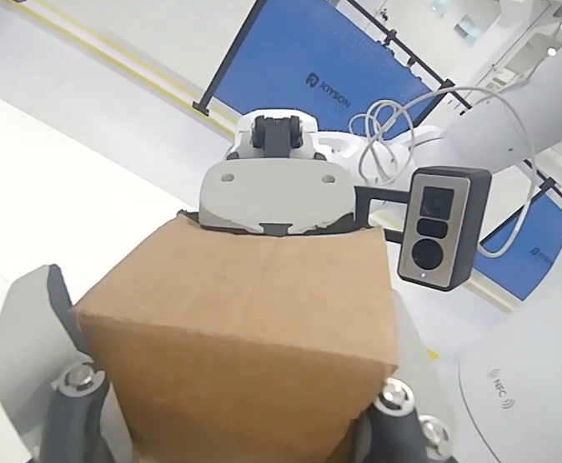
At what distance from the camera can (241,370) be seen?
0.292ft

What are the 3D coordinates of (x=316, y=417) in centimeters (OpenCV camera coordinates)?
(0.9, 4.5, 9.2)

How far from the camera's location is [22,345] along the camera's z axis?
3.25 inches

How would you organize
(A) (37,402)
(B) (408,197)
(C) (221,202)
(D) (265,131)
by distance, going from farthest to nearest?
(B) (408,197) → (D) (265,131) → (C) (221,202) → (A) (37,402)

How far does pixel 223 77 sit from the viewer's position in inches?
119.79

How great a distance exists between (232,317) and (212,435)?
1.44 inches

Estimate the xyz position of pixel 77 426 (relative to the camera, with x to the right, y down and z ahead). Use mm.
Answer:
(-40, 39, 71)

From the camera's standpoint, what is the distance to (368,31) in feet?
11.156

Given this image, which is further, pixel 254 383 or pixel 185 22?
pixel 185 22

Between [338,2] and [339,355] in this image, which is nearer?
[339,355]

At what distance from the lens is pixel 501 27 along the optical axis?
4913mm

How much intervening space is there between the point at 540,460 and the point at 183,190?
1.939 m

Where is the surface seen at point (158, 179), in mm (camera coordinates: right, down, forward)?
(-614, -262, 2000)

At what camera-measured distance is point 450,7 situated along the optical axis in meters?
5.171

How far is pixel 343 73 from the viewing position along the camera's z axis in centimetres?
311.1

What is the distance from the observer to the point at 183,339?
8.8cm

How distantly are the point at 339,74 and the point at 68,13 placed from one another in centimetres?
191.1

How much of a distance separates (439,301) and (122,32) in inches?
120.08

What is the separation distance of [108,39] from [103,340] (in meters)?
3.267

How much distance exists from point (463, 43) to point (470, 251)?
579.5 centimetres

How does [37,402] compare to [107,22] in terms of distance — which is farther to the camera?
[107,22]

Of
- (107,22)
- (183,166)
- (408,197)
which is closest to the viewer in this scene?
(408,197)

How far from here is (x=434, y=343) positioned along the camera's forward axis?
8.567ft
